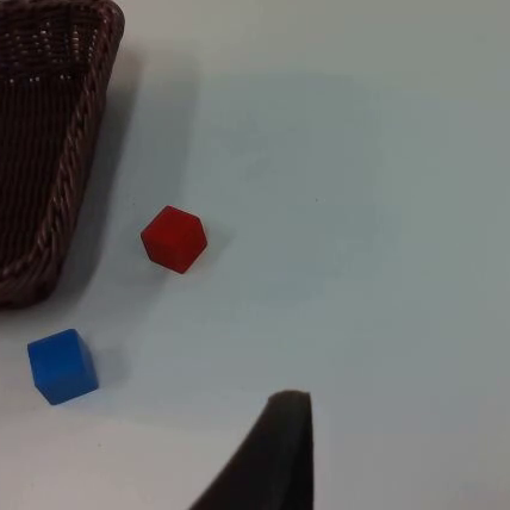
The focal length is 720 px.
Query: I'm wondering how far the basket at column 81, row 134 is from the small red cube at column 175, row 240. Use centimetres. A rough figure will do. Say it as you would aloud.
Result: ten centimetres
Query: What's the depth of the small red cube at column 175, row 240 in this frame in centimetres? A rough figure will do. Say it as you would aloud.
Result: forty-eight centimetres
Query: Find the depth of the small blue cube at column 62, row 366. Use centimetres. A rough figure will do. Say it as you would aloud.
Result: forty-two centimetres
